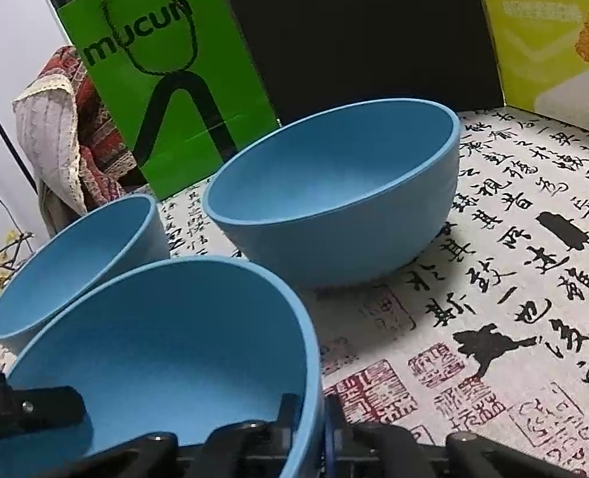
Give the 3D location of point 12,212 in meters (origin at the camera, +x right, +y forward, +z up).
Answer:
(-1.241, 1.630, 0.160)

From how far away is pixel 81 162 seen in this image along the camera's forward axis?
2.952 feet

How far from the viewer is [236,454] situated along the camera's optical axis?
7.9 cm

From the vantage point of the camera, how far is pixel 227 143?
527mm

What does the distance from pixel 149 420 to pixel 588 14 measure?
1.311 feet

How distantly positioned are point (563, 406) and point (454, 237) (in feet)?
0.448

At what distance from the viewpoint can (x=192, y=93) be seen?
1.604 feet

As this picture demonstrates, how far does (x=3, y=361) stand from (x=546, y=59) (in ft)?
1.953

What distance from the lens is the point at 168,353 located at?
7.41 inches

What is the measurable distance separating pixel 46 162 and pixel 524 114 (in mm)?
984

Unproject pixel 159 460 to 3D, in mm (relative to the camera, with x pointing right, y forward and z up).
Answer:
(-27, 74, -42)

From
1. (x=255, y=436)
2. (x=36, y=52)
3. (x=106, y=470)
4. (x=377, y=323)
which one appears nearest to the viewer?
(x=106, y=470)

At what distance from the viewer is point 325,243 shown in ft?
0.648

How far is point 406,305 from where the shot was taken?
22.9 cm

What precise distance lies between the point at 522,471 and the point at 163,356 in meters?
0.162

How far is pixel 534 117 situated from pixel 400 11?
168 millimetres

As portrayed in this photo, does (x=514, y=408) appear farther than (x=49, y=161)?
No

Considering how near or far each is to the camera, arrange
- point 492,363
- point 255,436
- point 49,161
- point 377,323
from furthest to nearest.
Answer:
point 49,161
point 377,323
point 492,363
point 255,436

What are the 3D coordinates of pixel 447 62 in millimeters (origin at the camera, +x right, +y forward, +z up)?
(154, 405, 187)

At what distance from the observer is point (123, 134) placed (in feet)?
1.603

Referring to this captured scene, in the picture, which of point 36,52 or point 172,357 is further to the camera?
point 36,52

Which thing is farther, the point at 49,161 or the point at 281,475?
the point at 49,161

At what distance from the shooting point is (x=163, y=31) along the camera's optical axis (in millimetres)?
445
